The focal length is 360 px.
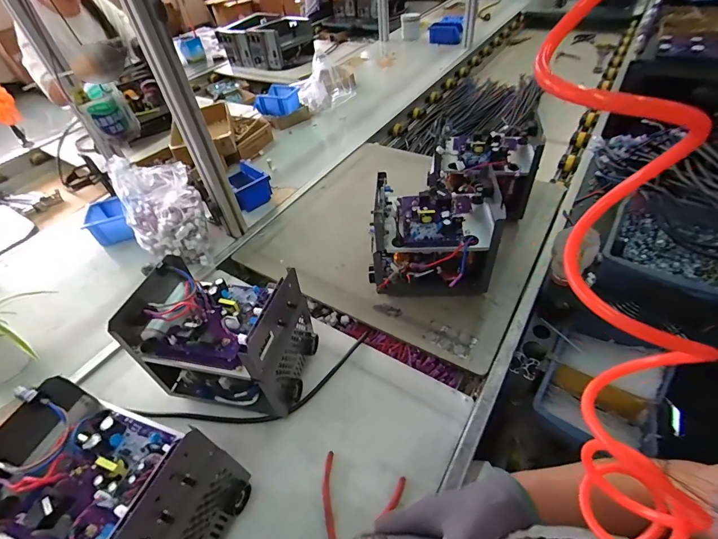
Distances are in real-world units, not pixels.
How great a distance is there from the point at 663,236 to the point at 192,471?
0.836 meters

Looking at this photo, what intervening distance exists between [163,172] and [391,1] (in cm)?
225.7

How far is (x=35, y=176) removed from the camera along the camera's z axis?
130.7 cm

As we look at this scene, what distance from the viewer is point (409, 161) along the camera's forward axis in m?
1.016

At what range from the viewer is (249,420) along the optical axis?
22.32 inches

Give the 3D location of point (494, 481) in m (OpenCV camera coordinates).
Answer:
(0.142, 0.221, 0.375)

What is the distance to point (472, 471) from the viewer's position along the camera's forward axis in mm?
593

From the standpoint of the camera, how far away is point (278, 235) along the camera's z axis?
843 millimetres

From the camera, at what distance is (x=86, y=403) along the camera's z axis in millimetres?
471

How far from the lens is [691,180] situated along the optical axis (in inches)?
27.44

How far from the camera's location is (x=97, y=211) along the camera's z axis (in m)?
0.913

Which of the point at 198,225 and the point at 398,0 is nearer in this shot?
the point at 198,225

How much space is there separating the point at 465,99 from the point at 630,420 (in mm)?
1277

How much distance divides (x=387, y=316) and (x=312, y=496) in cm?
31.5

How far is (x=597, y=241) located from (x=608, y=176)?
36.8cm

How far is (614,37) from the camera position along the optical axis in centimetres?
169.9

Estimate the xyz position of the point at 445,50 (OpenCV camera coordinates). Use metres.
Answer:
(0.415, -1.052, 1.722)

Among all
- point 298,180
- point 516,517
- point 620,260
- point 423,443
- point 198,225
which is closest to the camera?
point 516,517

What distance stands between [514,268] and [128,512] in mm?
696

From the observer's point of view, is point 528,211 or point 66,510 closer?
point 66,510

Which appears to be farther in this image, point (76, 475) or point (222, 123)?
point (222, 123)

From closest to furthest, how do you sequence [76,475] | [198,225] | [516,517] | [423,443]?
[516,517] → [76,475] → [423,443] → [198,225]

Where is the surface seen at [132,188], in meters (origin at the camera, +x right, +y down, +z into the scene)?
(-0.481, -0.171, 0.761)
